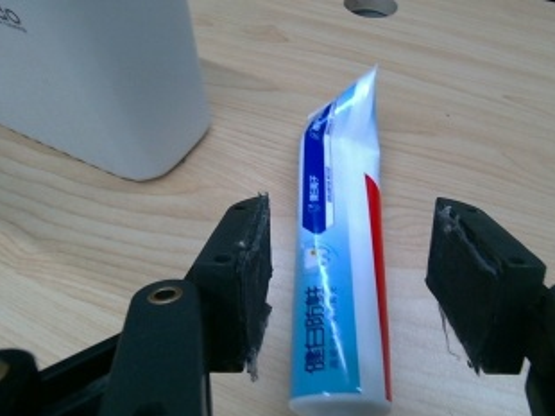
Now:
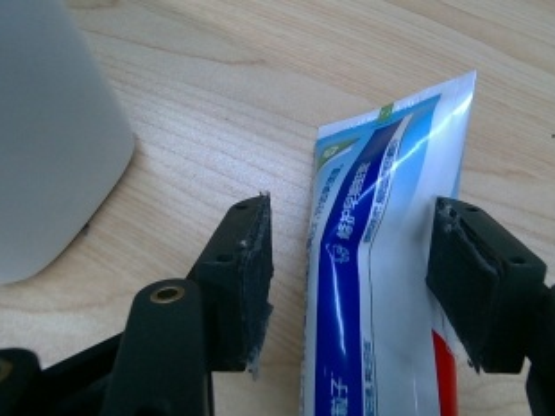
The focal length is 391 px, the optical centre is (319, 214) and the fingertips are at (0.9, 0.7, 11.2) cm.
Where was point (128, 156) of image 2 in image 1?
[205, 127]
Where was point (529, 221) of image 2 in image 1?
[433, 153]
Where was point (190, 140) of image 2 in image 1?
[238, 123]
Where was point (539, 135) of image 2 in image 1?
[439, 115]
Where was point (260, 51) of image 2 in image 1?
[275, 84]
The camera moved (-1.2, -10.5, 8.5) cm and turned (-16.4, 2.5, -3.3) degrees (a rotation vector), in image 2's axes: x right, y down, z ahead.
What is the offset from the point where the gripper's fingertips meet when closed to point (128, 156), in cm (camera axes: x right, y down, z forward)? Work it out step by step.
Match in image 1: (205, 127)
Lens distortion: small
Corrected for the turn = (205, 127) rotated by (16.4, -2.5, 3.3) degrees = (181, -13)
Parallax in y = -13 − 156 = -169 px
Pixels from centre = -13 − 214 = -227 px
Depth = (focal length × move down − pixels from centre × move ahead) / parallax = (391 × (-10.5) − (-227) × 8.5) / (-169) = (-4105.5 − (-1929.5)) / (-169) = -2176 / (-169) = 12.9 cm
Right of the camera = (x − centre x) × depth / focal length = (128 − 319) × 12.9 / 391 = -6.3 cm
Down from the camera = (y − centre y) × depth / focal length = (156 − 214) × 12.9 / 391 = -1.9 cm
Offset = (right, down, depth) − fingertips = (-6.3, -1.9, 12.9) − (0.9, 0.7, 11.2) = (-7.2, -2.6, 1.7) cm
Between the fingers? no
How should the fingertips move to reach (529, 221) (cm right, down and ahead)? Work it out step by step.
Match in image 1: (433, 153)
Lens distortion: small
Corrected for the turn = (433, 153) rotated by (16.4, -2.5, 3.3) degrees = (431, 38)
Parallax in y = 38 − 221 = -183 px
Pixels from centre = 38 − 214 = -176 px
Depth = (focal length × move down − pixels from centre × move ahead) / parallax = (391 × (-10.5) − (-176) × 8.5) / (-183) = (-4105.5 − (-1496)) / (-183) = -2609.5 / (-183) = 14.3 cm
Right of the camera = (x − centre x) × depth / focal length = (529 − 319) × 14.3 / 391 = 7.7 cm
Down from the camera = (y − centre y) × depth / focal length = (221 − 214) × 14.3 / 391 = 0.3 cm
Offset = (right, down, depth) − fingertips = (7.7, 0.3, 14.3) − (0.9, 0.7, 11.2) = (6.8, -0.4, 3.1) cm
Between the fingers? no
